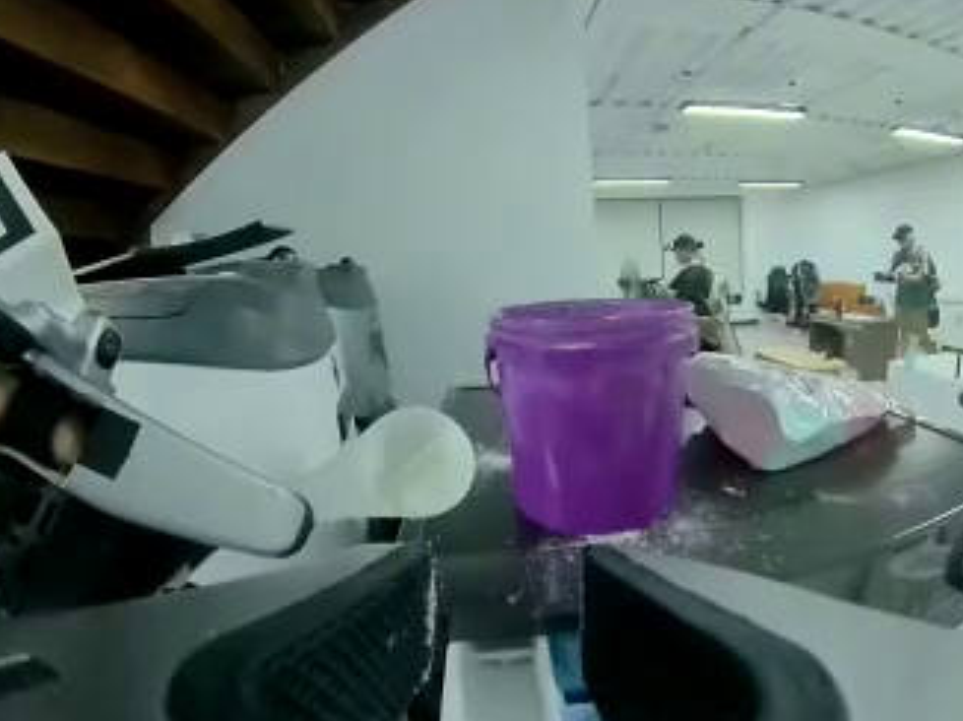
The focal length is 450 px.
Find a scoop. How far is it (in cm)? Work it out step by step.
Location: (415, 465)
Edge pixels: (324, 522), (463, 432)
Size in the image = √((463 − 324)² + (522 − 432)²) = 166 px
Physical size ≈ 6.6 cm
Distance = focal length × physical size / size in the image = 450 × 6.6 / 166 = 17.9 cm
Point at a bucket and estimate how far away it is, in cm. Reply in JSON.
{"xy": [592, 379], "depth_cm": 29.1}
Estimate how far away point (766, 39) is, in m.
2.33
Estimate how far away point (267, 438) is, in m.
0.42
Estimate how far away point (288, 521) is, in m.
0.14
